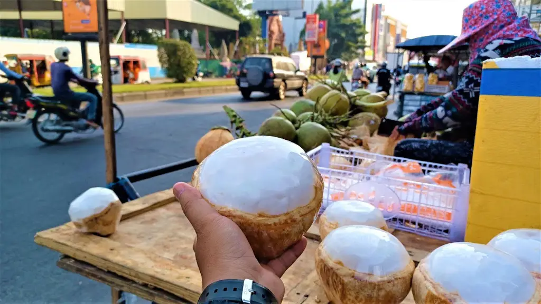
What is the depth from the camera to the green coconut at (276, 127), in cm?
250.4
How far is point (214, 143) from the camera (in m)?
2.342
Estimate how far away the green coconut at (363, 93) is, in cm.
406.8
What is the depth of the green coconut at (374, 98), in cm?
393.0
